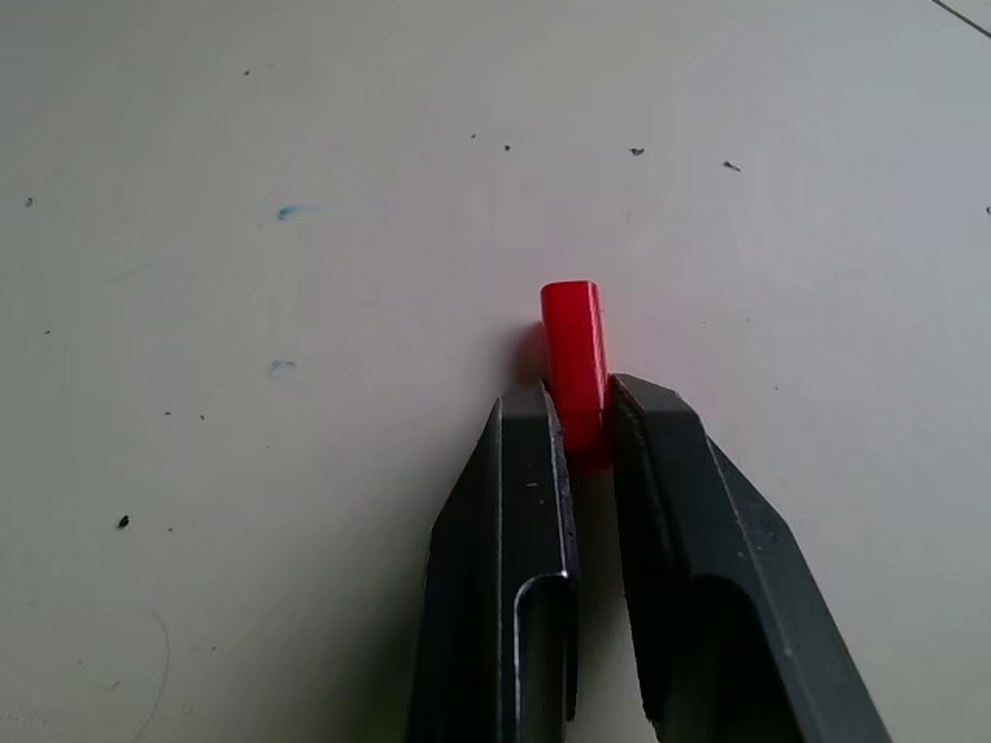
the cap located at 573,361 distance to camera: 9.7 cm
